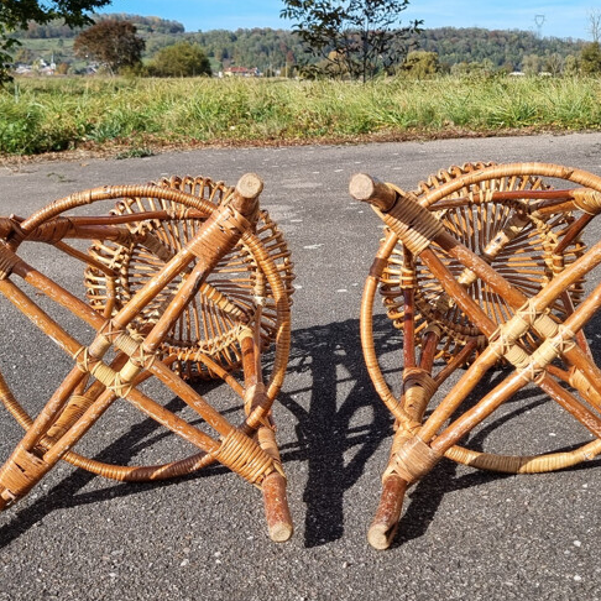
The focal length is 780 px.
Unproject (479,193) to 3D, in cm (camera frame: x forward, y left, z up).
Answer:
(237, -55, 33)

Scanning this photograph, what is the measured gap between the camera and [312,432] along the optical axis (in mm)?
2633

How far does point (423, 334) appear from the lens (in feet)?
10.6

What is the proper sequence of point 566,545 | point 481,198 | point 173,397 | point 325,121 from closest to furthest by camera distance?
point 566,545
point 481,198
point 173,397
point 325,121

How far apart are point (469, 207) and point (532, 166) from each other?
0.80 metres

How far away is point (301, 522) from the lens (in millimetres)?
2112

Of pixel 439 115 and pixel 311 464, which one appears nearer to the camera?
pixel 311 464

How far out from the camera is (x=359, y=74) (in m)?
17.8

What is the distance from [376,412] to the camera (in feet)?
9.01

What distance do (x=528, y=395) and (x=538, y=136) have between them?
22.9 feet

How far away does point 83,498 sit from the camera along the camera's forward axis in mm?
2264

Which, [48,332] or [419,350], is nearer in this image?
[48,332]

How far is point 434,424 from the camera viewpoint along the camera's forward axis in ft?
6.72

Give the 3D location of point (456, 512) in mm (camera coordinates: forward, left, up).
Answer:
(2128, -430, -582)

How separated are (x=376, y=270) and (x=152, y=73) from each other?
3399 cm

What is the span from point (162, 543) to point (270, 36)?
254ft

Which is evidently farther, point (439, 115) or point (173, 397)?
point (439, 115)

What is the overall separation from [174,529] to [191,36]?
82.0 meters

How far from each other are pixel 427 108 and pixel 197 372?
785 centimetres

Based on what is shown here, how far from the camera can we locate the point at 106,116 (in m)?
10.1

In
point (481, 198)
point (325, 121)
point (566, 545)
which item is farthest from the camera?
point (325, 121)

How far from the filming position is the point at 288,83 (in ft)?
39.3

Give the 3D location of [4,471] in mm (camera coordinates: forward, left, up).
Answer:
(2098, 792, -458)
